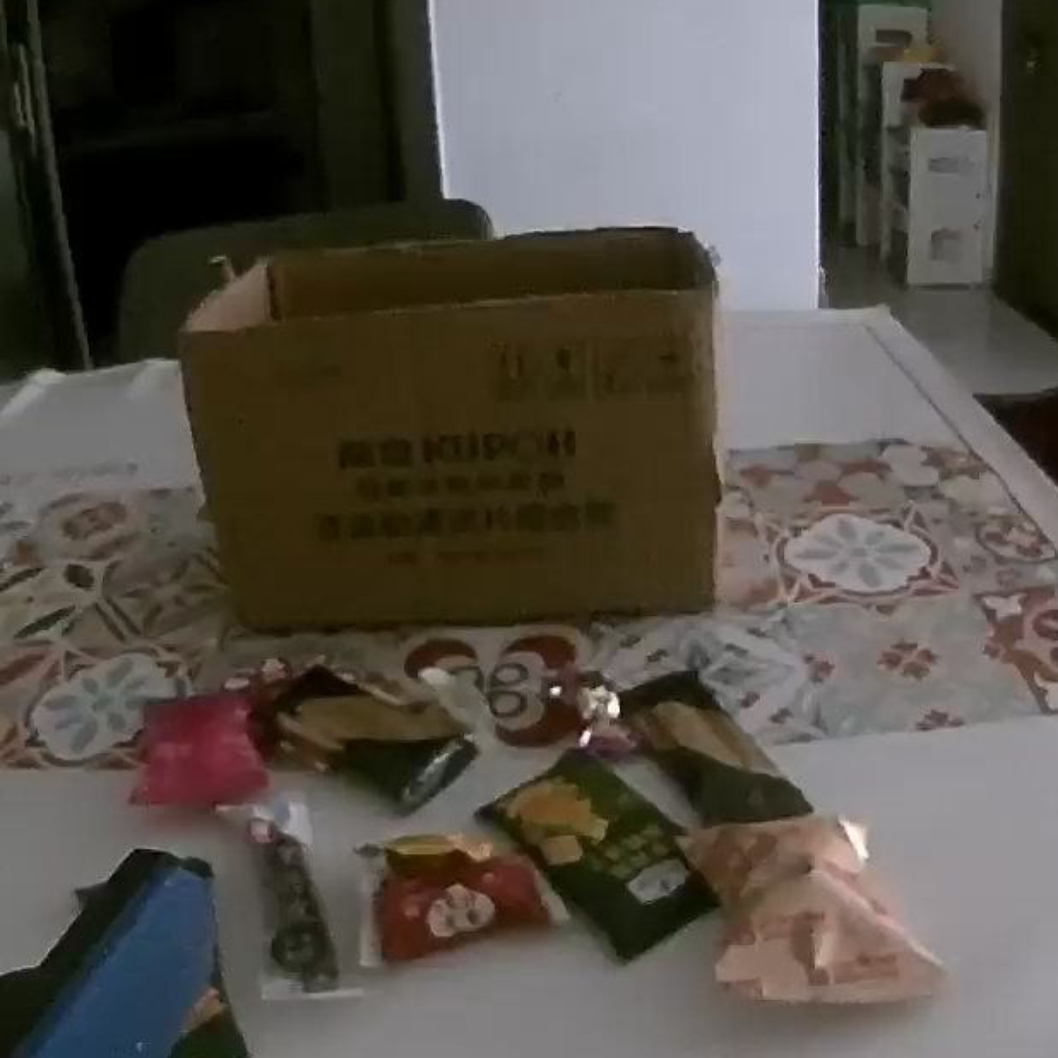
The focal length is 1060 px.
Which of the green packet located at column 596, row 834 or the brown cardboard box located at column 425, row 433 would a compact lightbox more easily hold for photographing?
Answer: The green packet.
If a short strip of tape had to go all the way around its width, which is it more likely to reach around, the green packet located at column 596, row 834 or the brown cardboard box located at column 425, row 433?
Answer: The green packet.
